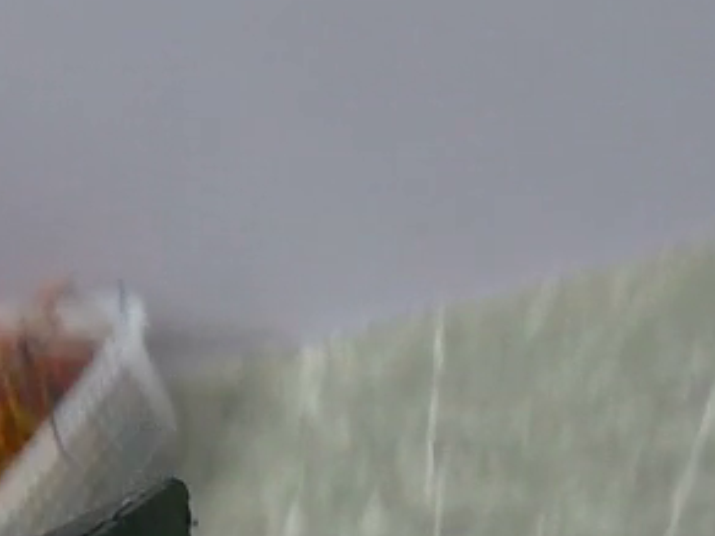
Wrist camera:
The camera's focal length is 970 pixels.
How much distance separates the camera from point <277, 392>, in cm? 72.0 cm
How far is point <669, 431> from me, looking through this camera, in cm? 48.8 cm
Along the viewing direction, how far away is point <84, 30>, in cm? 63.5 cm
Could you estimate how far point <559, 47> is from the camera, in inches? 21.9 in
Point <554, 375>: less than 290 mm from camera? no
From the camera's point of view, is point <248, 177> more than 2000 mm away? no
